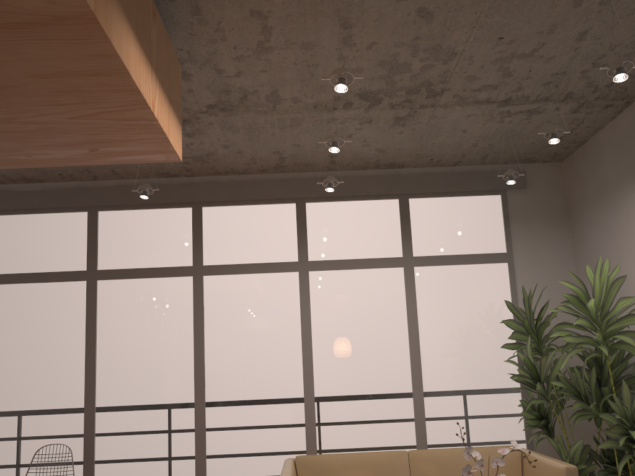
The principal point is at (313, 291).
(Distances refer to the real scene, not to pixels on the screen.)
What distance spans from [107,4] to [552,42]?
2.74m

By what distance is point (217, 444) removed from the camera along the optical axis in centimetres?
504

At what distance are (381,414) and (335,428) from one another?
1.47 ft

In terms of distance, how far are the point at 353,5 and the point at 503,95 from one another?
1607 millimetres

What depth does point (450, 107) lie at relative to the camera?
13.9 ft

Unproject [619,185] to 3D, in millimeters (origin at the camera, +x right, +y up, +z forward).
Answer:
(2534, 873, 4528)

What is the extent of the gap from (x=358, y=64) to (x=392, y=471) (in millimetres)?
2772

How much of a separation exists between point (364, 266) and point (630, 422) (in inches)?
103

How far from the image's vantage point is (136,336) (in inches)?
204

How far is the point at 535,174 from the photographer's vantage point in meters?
5.47

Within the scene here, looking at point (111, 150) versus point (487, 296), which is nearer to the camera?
point (111, 150)

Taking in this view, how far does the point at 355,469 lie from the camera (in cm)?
381

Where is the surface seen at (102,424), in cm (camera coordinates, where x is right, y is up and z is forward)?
(-195, -123, 506)

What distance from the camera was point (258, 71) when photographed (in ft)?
11.9

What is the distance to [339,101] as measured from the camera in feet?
13.4

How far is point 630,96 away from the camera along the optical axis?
4.19m

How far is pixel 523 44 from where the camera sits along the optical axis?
3.45 meters

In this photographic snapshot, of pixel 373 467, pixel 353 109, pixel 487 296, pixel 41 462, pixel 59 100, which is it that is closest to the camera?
pixel 59 100

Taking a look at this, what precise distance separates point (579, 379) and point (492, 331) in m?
1.42

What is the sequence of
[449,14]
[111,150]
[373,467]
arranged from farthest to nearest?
[373,467] > [449,14] > [111,150]

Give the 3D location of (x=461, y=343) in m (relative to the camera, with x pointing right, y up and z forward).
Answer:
(1.41, -0.50, 5.20)

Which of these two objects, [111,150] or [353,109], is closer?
[111,150]

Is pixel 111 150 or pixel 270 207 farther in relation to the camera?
pixel 270 207
